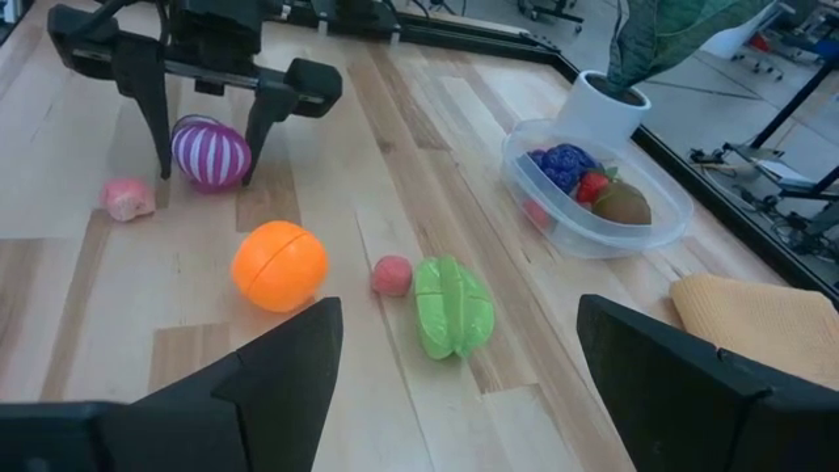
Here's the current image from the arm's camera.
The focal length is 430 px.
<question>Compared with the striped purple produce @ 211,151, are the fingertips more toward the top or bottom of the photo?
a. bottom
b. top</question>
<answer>a.</answer>
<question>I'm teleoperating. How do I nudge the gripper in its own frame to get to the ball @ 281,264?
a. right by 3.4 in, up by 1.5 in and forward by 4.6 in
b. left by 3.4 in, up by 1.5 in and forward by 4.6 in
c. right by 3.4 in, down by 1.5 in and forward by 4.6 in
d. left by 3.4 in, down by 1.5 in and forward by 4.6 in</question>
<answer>d.</answer>
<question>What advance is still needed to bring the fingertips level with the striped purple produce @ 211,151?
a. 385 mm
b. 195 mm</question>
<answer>b.</answer>
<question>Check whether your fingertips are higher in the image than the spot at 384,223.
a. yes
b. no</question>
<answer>b.</answer>
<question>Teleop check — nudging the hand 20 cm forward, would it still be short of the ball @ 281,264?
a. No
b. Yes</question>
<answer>a.</answer>
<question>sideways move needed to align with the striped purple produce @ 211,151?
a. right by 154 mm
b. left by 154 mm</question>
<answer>b.</answer>
